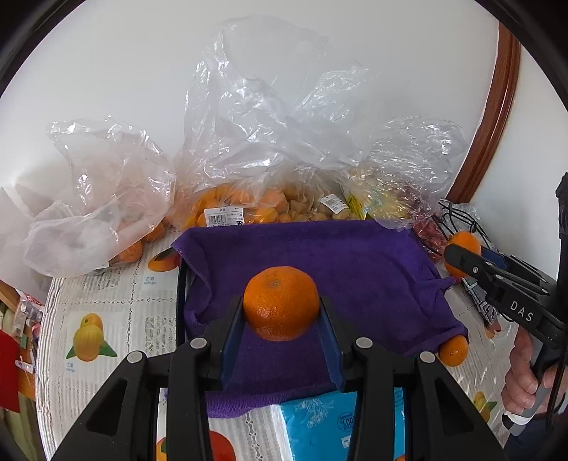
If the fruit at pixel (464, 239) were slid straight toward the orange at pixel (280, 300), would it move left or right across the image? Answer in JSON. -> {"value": "left"}
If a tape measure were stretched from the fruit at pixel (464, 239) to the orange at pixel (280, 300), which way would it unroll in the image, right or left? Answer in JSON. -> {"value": "left"}
